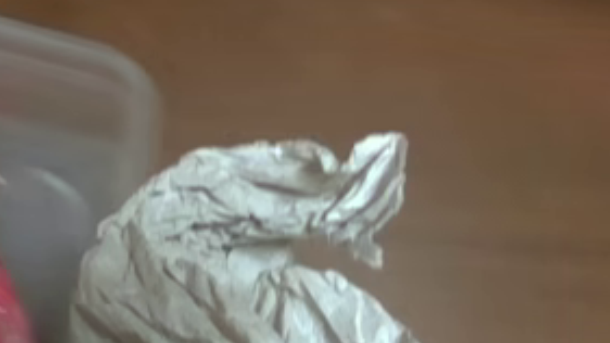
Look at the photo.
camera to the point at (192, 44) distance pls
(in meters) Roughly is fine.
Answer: 0.38
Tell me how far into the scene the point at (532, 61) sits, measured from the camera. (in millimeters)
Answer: 428
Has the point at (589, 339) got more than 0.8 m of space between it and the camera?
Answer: No.
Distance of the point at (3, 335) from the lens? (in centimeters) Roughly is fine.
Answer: 27
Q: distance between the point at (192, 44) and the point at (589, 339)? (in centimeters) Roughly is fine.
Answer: 26
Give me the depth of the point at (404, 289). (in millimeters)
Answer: 358
